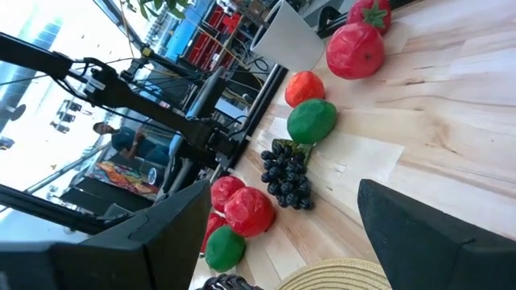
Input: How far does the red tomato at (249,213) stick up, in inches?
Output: 2.5in.
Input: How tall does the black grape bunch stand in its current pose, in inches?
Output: 2.2in.
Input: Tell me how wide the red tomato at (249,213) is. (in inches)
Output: 3.0in.
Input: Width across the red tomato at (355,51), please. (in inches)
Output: 3.1in.
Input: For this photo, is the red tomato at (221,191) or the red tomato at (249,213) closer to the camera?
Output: The red tomato at (249,213).
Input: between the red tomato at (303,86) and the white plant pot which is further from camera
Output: The white plant pot.
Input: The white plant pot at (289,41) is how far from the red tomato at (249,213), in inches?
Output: 14.8in.
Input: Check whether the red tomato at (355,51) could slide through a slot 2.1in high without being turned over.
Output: No.
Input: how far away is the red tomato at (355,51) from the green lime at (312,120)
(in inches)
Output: 4.4in.
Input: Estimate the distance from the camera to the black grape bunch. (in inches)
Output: 16.0in.
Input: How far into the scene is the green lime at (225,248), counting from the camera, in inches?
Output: 17.4in.
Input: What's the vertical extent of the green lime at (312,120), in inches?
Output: 2.2in.
